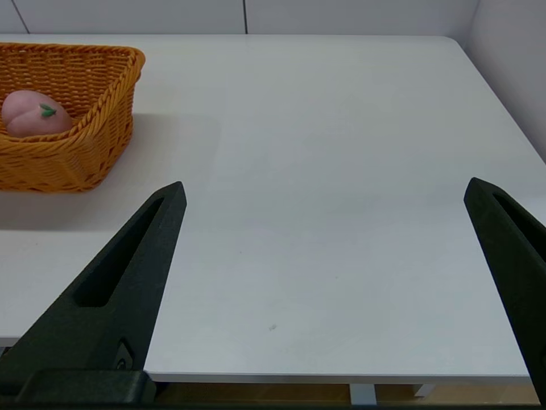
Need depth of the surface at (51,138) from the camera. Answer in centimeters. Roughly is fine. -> 31 cm
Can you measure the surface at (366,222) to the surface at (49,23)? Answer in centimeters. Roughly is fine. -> 68 cm
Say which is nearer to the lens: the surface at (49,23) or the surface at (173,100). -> the surface at (173,100)
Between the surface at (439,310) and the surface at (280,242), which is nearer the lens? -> the surface at (439,310)
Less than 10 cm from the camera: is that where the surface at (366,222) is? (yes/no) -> no
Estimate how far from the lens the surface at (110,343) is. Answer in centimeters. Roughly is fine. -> 7 cm
